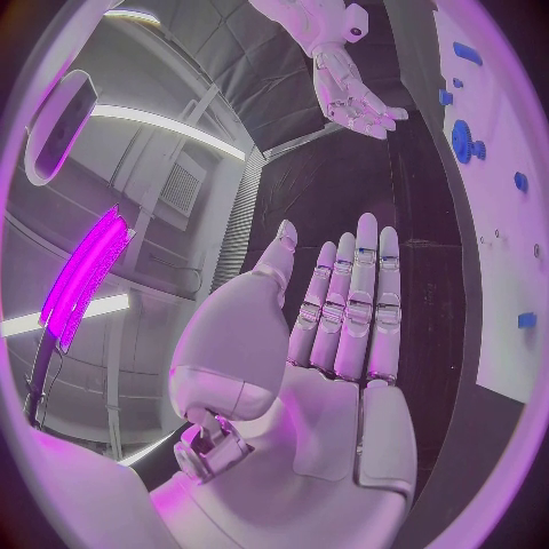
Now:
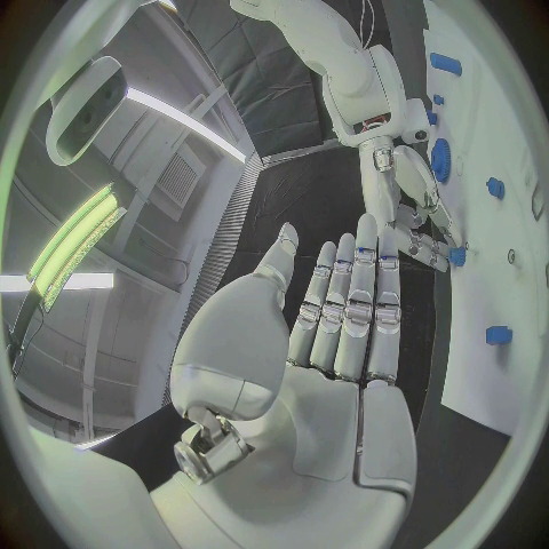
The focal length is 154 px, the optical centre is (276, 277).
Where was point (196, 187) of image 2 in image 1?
[199, 193]
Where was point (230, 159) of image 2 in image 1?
[230, 159]
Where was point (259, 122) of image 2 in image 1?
[256, 117]
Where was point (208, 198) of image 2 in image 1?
[213, 202]
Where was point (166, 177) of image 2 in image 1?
[168, 189]
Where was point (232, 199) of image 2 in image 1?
[237, 199]
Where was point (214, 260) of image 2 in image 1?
[226, 263]
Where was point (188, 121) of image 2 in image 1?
[183, 129]
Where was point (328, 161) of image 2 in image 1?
[332, 146]
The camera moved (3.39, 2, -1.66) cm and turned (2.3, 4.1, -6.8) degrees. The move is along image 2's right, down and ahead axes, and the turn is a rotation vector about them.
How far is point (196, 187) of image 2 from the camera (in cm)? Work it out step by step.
In image 1: (199, 193)
Lens distortion: too large to triangulate
Depth ≈ 178.5 cm
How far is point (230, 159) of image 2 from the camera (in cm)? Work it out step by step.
In image 1: (230, 159)
Lens distortion: too large to triangulate
Depth ≈ 198.9 cm
